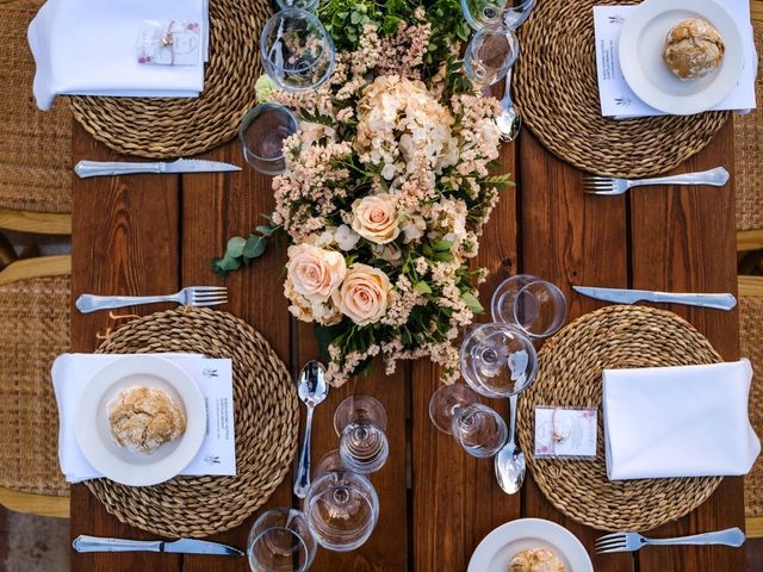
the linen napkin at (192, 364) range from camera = 4.3 feet.
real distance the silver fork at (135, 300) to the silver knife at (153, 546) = 1.1 feet.
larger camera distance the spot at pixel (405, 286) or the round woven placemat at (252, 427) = The round woven placemat at (252, 427).
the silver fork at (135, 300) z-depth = 4.4 feet.
